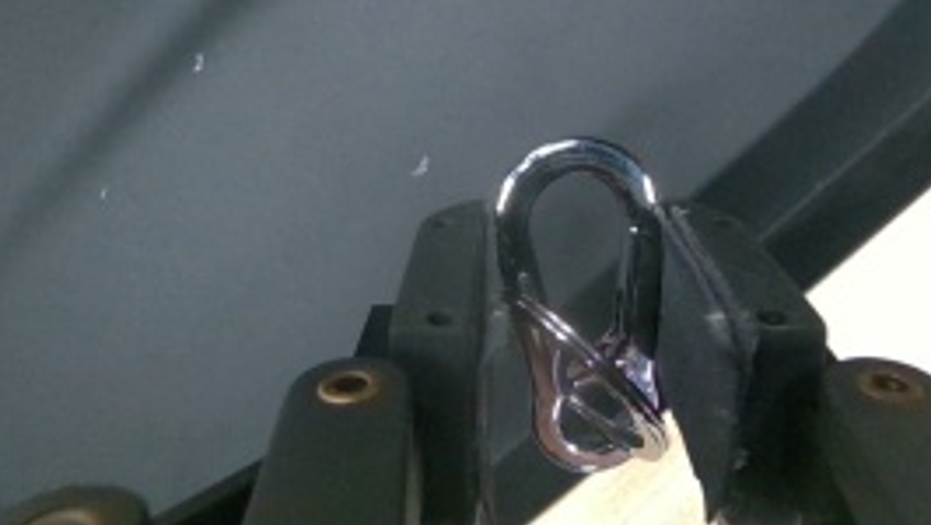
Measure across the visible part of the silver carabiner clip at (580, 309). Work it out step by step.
Actual span ≈ 4.8 cm
Edge pixels: (575, 141), (585, 470)
Span in the image = √((585 − 575)² + (470 − 141)²) = 329 px
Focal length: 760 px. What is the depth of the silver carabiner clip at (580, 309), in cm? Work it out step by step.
Distance from the camera = focal length × actual span ÷ span in the image = 760 × 4.8 ÷ 329 = 11.1 cm
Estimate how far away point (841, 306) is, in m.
0.155
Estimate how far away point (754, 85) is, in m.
0.151
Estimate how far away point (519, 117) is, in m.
0.151
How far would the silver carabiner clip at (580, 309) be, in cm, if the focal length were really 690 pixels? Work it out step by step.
Distance from the camera = focal length × actual span ÷ span in the image = 690 × 4.8 ÷ 329 = 10.1 cm
